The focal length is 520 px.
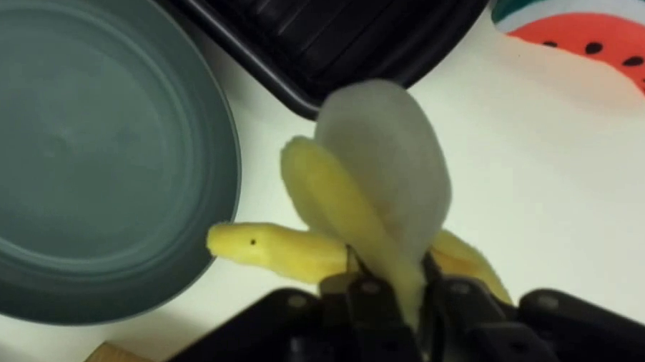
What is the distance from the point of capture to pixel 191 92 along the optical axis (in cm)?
31.0

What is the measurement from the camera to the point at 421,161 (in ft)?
0.492

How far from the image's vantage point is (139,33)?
0.980 feet

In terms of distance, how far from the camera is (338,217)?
138mm

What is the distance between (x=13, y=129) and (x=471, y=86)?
296mm

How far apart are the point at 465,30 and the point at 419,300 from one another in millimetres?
195

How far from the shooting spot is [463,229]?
38.0 centimetres

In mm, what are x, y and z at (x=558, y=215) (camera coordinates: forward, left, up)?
(379, -164, -24)

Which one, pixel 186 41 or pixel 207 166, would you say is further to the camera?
pixel 207 166

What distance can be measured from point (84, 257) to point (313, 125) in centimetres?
19.8

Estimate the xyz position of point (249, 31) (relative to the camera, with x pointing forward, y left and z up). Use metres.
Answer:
(0.297, 0.041, 0.084)

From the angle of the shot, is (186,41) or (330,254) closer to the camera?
(330,254)

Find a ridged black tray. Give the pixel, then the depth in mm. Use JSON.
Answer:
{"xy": [359, 11], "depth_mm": 304}

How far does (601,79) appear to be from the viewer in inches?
13.26

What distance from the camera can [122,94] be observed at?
0.327 m

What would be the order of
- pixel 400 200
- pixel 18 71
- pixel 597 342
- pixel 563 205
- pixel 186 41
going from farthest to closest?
pixel 563 205 → pixel 18 71 → pixel 186 41 → pixel 400 200 → pixel 597 342

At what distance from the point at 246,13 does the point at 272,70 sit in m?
0.040

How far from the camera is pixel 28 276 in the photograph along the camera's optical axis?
0.374m
